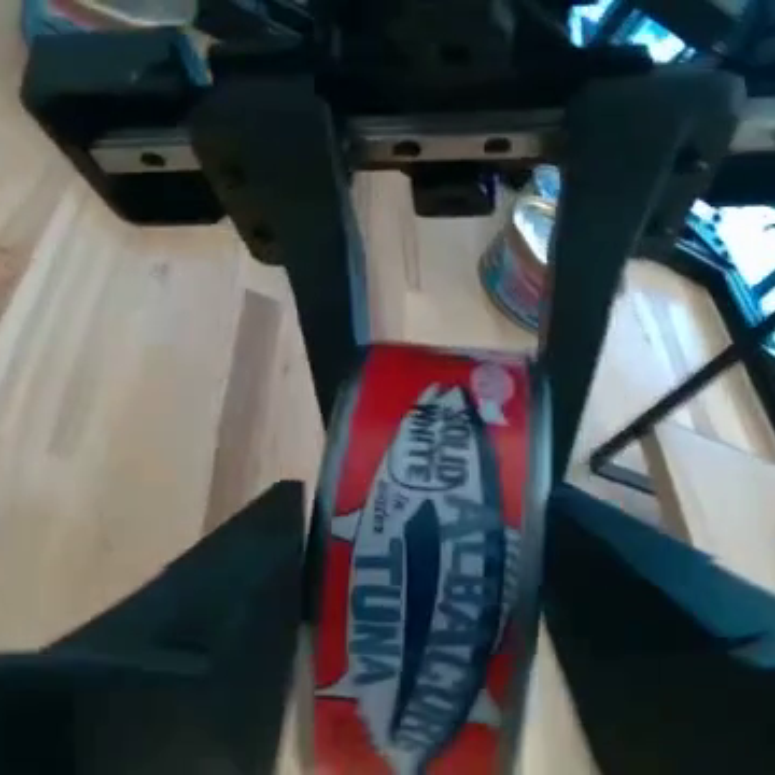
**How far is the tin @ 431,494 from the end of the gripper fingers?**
2.1cm.

